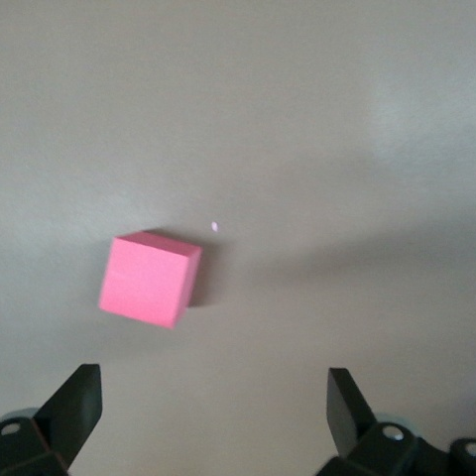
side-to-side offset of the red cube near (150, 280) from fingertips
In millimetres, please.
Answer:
left by 58
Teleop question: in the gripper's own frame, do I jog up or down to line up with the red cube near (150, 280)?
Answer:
up
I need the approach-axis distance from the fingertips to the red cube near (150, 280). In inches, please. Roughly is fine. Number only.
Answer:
5
